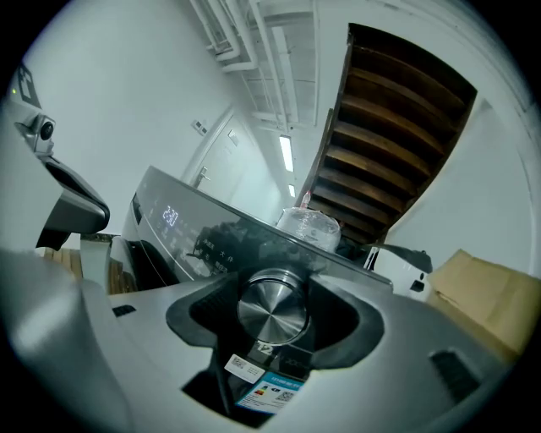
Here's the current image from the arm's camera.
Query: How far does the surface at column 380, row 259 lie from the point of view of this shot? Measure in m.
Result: Looks like 0.77 m.
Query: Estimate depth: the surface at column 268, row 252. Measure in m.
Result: Maybe 0.12 m.
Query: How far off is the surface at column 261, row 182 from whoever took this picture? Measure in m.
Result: 3.15 m.
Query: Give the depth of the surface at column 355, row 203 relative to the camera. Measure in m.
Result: 1.52 m from the camera.
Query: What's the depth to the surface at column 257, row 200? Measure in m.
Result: That's 3.37 m.
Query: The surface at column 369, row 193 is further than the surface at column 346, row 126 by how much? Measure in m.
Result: My estimate is 0.29 m.
